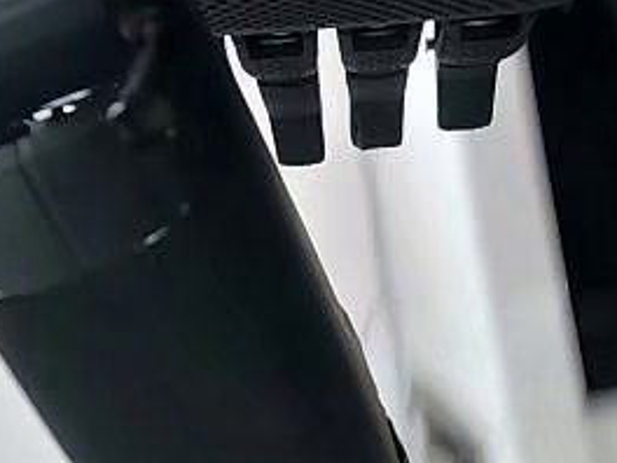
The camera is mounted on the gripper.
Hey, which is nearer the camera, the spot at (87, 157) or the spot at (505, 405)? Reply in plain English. When the spot at (87, 157) and the spot at (505, 405) are compared by distance to the camera, the closer is the spot at (87, 157).
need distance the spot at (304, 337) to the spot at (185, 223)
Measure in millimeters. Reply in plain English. The actual distance between the spot at (304, 337) and the spot at (185, 223) is close to 19 millimeters.
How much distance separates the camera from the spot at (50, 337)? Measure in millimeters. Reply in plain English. Measured from the camera, the spot at (50, 337) is 65 millimeters away.
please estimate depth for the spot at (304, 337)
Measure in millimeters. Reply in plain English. In this image, the depth of the spot at (304, 337) is roughly 72 millimeters.
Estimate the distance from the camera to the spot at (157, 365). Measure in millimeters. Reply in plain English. The range from the camera to the spot at (157, 365) is 67 millimeters.
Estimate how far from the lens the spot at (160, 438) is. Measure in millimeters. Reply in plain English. The distance between the lens and the spot at (160, 438) is 71 millimeters.
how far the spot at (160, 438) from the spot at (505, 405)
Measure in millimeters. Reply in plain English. The spot at (160, 438) and the spot at (505, 405) are 338 millimeters apart.
